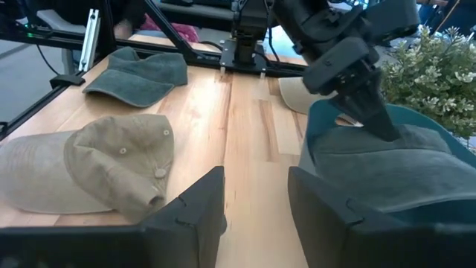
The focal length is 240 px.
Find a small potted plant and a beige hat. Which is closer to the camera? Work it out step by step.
Small potted plant: pixel (428, 80), depth ~ 33.0 cm
Beige hat: pixel (93, 170), depth ~ 26.8 cm
Comparison: 26.8 < 33.0
Closer: beige hat
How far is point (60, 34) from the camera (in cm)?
63.2
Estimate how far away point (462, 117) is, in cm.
32.0
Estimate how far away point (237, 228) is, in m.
0.295
